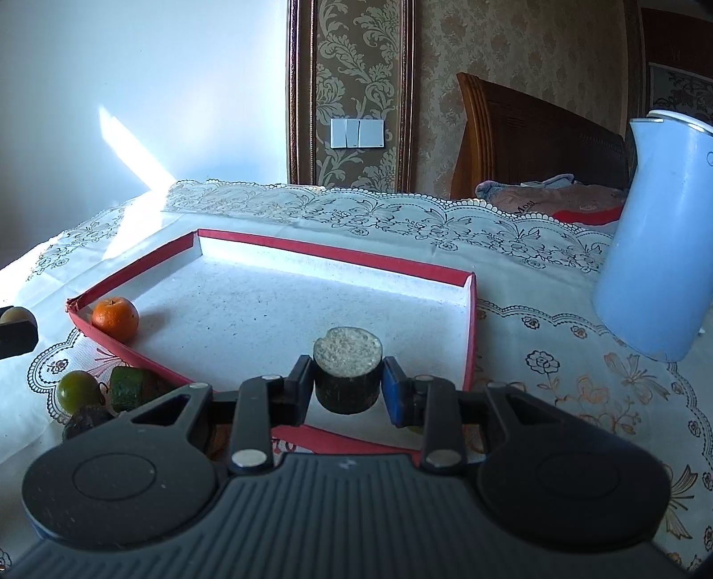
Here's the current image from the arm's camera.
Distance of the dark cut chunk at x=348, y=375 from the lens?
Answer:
12.7 cm
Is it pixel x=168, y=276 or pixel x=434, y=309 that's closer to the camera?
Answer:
Pixel x=434, y=309
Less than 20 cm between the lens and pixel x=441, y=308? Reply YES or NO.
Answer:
NO
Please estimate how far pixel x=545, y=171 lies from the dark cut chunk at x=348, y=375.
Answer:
151.6 cm
